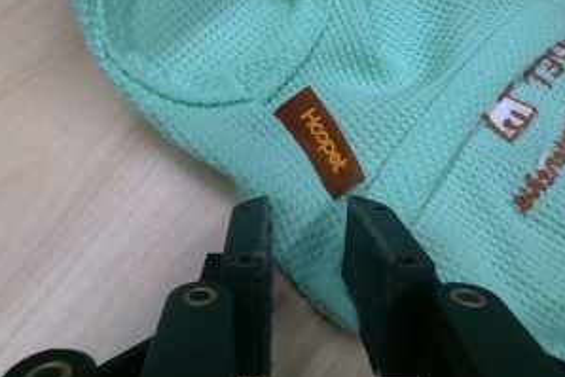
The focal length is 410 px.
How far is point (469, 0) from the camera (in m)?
0.123
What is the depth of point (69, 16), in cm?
13.8
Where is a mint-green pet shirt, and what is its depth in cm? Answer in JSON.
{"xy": [492, 84], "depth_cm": 11.0}
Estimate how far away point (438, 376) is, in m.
0.065
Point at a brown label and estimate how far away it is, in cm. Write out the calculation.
Position in the image: (302, 114)
Endpoints: (292, 99), (352, 187)
Span in the image = sqrt((352 - 292)^2 + (187 - 99)^2) = 107 px
Physical span: about 2.8 cm
Depth = focal length * physical span / span in the image = 410 * 2.8 / 107 = 10.7 cm
